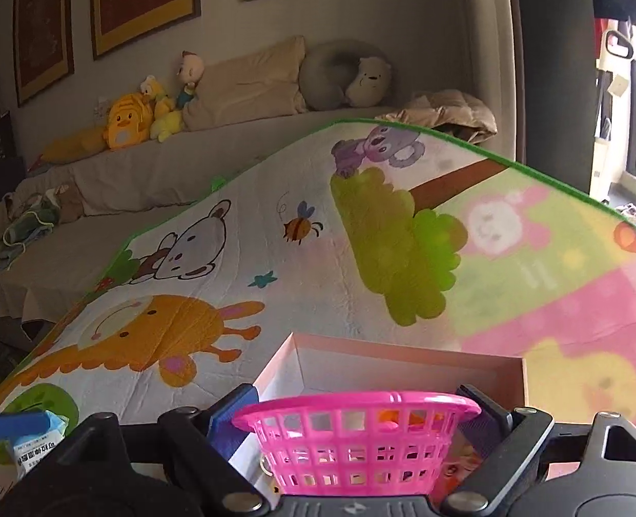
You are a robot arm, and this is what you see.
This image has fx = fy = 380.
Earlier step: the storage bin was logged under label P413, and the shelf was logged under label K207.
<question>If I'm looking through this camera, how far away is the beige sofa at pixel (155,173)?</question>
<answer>143.7 centimetres</answer>
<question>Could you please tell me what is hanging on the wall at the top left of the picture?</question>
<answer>Framed pictures are hanging on the wall there.</answer>
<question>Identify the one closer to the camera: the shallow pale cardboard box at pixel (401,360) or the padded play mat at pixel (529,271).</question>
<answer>the shallow pale cardboard box</answer>
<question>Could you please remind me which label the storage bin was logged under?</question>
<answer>P413</answer>
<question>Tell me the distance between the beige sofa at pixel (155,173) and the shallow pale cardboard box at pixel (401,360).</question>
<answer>142.3 centimetres</answer>
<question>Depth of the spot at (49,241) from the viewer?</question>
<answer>133.1 centimetres</answer>
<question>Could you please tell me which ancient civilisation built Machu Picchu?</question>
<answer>The Inca</answer>
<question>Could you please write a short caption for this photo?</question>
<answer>A gripper holds a pink plastic basket above an open box, with a colourful cartoon mat and a sofa behind it.</answer>
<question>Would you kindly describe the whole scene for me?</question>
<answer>A dark gripper in the foreground is holding a bright pink basket over an open, pale box. Behind it is a mat printed with cartoon animals and a tree. Further back, a light-coloured sofa holds cushions and soft toys, with framed pictures on the wall above.</answer>
